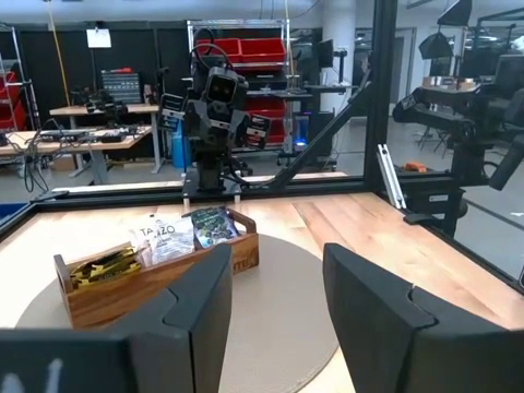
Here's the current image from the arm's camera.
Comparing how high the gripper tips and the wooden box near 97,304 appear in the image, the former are higher.
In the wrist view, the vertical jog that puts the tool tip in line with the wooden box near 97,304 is 17.2 cm down.
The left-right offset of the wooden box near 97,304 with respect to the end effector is 16.7 cm to the left.
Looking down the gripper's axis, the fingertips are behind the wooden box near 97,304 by 21.0 cm.
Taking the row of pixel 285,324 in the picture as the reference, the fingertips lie above it.
